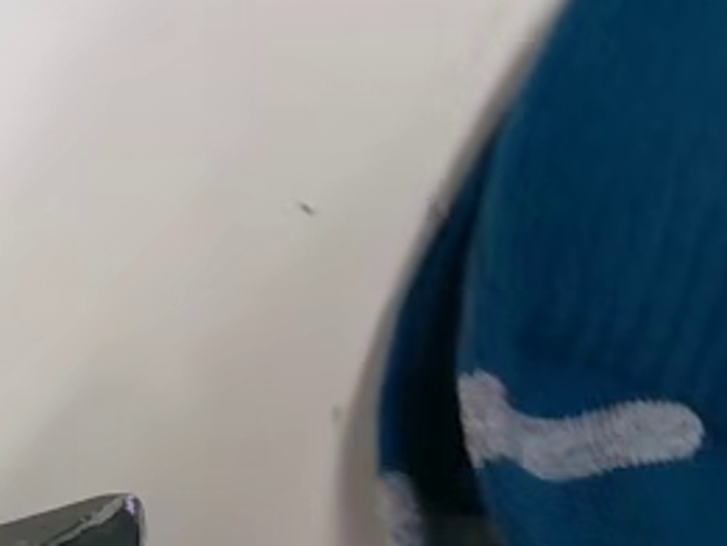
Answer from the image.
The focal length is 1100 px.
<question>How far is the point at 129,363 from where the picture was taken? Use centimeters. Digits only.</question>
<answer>12.4</answer>
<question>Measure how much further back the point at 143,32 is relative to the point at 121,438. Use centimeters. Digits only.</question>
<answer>2.8</answer>
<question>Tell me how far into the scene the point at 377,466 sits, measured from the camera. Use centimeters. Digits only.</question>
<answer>12.0</answer>
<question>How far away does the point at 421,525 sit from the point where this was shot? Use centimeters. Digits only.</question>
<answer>11.5</answer>
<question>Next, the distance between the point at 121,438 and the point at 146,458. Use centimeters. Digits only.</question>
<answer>0.4</answer>
